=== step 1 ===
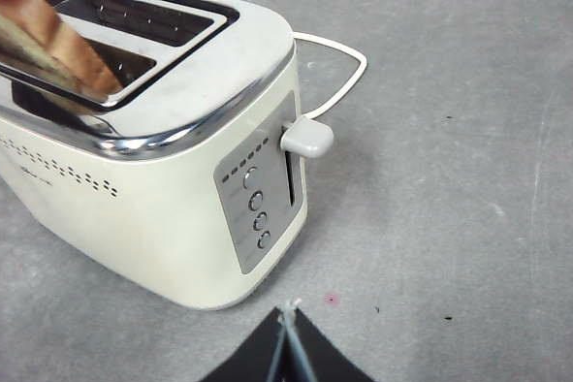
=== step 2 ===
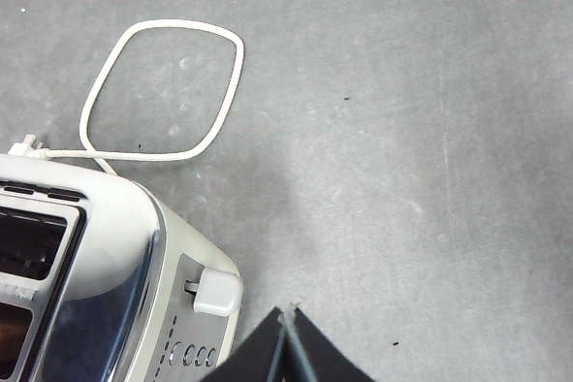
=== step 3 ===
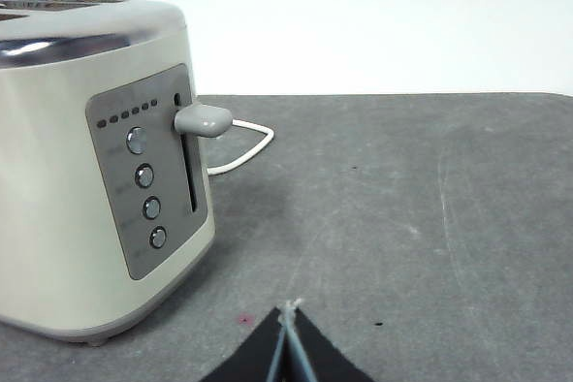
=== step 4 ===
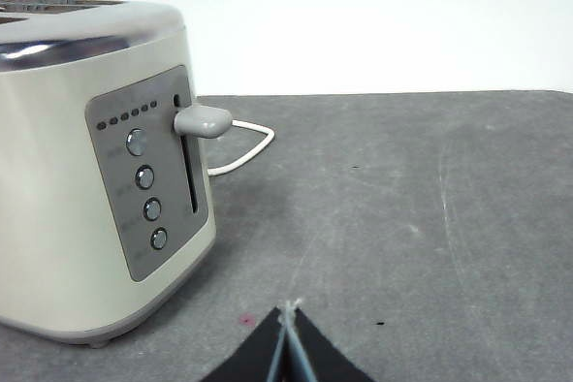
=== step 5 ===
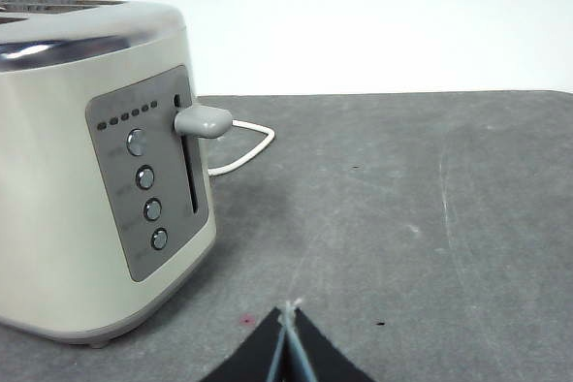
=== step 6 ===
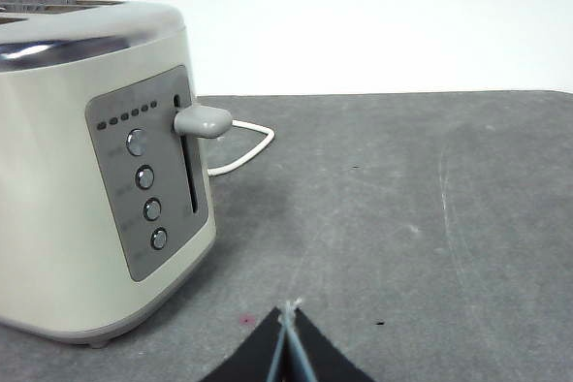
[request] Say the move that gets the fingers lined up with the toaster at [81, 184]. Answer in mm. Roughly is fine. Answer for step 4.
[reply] left 103 mm, up 16 mm
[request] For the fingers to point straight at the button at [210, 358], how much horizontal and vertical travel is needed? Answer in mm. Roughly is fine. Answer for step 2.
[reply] left 62 mm, down 135 mm
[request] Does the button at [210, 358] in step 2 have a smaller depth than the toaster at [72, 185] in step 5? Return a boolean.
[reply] false
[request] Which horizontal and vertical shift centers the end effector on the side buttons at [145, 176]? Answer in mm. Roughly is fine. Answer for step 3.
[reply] left 83 mm, up 13 mm
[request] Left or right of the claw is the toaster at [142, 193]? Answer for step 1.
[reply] left
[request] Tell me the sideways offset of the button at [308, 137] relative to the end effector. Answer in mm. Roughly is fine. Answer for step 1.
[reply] right 10 mm
